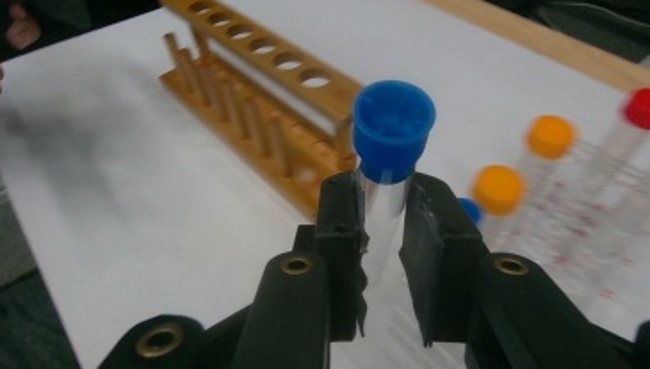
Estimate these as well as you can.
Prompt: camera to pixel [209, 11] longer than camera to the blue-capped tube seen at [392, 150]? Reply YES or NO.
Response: YES.

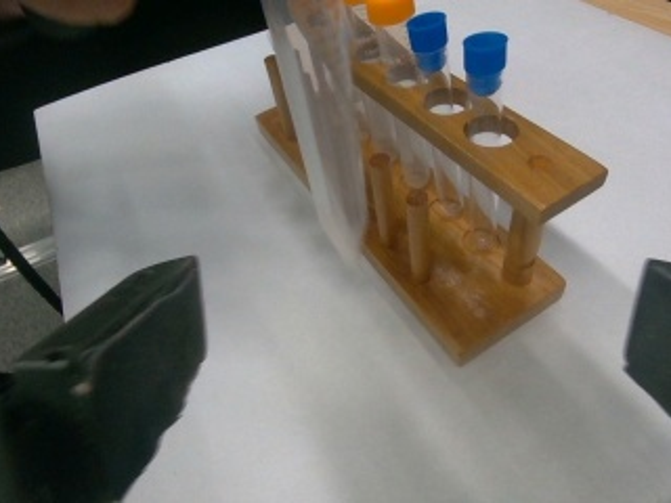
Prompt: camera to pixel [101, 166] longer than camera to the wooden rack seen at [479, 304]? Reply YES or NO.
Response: YES.

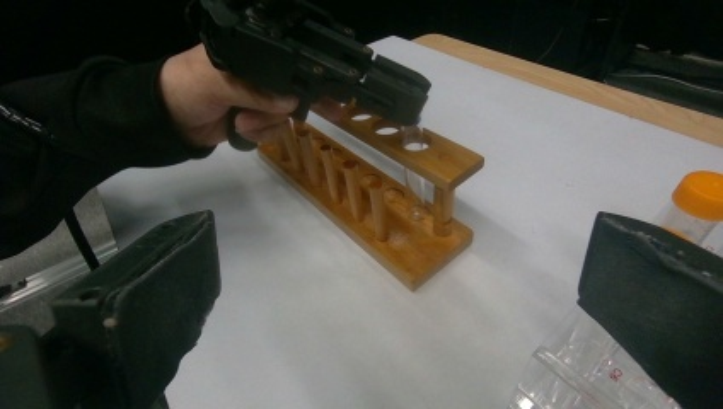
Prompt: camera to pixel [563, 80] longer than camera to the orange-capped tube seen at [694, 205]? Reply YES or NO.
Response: YES.

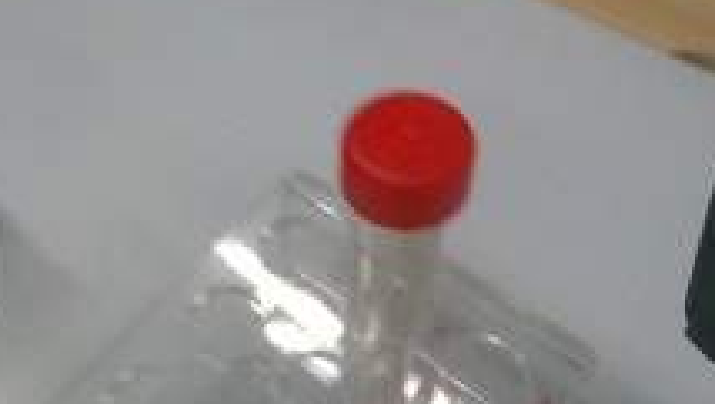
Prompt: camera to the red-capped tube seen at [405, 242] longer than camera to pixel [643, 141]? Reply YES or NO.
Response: NO.

